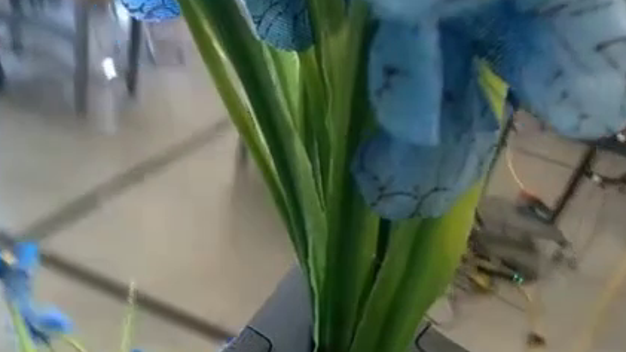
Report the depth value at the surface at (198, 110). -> approximately 12.0 feet
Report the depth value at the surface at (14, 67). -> approximately 11.0 feet
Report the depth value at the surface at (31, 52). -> approximately 10.7 feet
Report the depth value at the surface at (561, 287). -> approximately 8.9 feet
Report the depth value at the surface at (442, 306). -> approximately 7.6 feet
